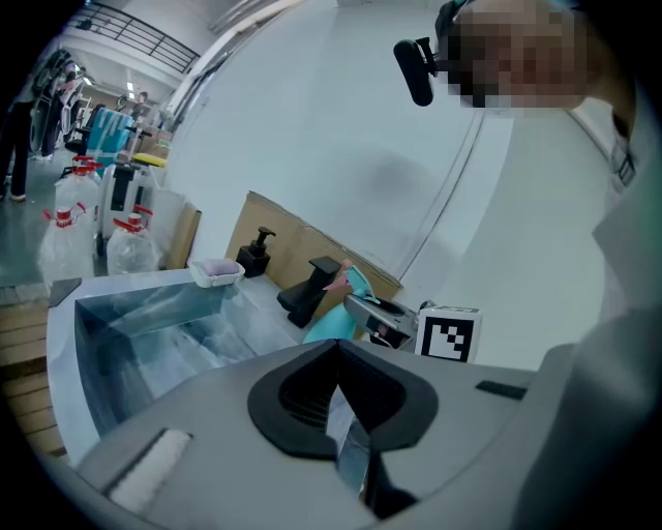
Operator: Could you estimate how far the spot at pixel (448, 282) is from the camera?
Robot: ~32.7 centimeters
Operator: Farther one, the soap dish at (214, 272) or the spot at pixel (331, 234)?
Robot: the spot at pixel (331, 234)
Operator: Depth to the spot at pixel (306, 138), please.
Robot: ~44.6 centimeters
Operator: hey which is further back, the spot at pixel (419, 195) or the spot at pixel (281, 274)
Robot: the spot at pixel (281, 274)
Operator: the spot at pixel (409, 186) further than 20 centimeters from cam
Return a boolean.
Robot: true
Operator: distance camera the spot at pixel (417, 136)
Robot: ~33.4 centimeters
Operator: How far apart are the soap dish at (214, 272) and the spot at pixel (417, 136) in real space, point to point?
Robot: ~63.5 centimeters
